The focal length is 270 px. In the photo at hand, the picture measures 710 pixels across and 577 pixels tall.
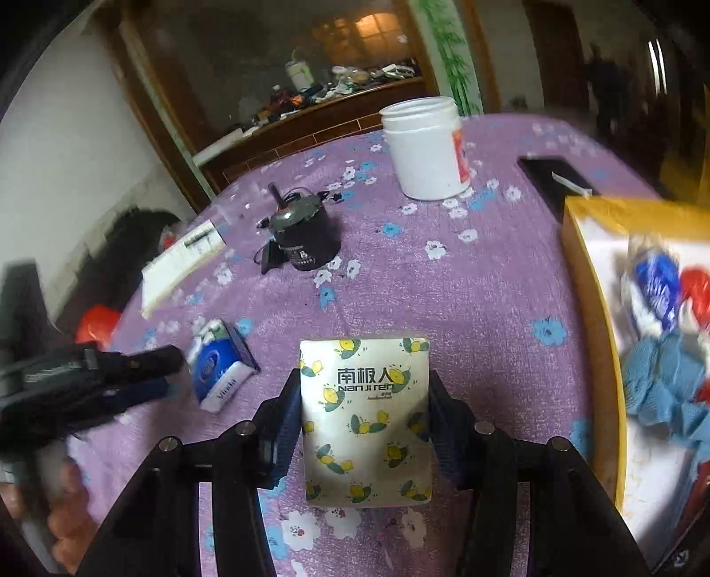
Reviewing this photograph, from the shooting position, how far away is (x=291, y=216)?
236 mm

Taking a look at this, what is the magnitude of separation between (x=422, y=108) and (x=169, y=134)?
1732 millimetres

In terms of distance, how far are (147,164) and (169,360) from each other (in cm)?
190.2

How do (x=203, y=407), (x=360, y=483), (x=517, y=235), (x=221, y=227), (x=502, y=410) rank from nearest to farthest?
(x=360, y=483), (x=502, y=410), (x=203, y=407), (x=517, y=235), (x=221, y=227)

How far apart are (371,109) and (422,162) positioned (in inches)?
35.49

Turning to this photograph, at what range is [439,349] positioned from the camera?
0.534 ft

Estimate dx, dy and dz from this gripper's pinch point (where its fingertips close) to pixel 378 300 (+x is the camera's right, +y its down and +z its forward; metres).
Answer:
(0.011, -0.040, 0.076)

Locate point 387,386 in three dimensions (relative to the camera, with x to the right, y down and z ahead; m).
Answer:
(0.009, 0.031, 0.100)

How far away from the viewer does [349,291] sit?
22.1 centimetres

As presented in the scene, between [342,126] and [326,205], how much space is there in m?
0.858

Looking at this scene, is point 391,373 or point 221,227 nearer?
point 391,373

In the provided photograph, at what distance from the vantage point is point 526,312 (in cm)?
15.8

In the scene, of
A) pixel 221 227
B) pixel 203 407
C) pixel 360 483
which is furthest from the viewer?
pixel 221 227

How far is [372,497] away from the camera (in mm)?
89

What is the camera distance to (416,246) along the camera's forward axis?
23.2 cm

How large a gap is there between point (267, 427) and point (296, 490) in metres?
0.087

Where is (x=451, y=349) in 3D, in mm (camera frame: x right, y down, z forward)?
(55, 27, 160)

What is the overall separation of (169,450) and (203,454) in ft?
0.038

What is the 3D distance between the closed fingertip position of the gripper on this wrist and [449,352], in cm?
6.1

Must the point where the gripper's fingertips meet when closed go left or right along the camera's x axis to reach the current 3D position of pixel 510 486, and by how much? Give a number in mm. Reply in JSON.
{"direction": "right", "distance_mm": 36}

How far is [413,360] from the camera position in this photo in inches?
4.06

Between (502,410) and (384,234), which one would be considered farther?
(384,234)

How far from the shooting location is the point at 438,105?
0.206 metres

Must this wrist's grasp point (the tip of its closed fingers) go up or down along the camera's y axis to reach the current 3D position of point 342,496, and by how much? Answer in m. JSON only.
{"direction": "down", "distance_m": 0.039}

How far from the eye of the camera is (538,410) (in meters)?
0.117

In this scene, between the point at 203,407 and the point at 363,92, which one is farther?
the point at 363,92

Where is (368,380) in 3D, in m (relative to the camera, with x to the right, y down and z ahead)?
(0.002, 0.028, 0.101)
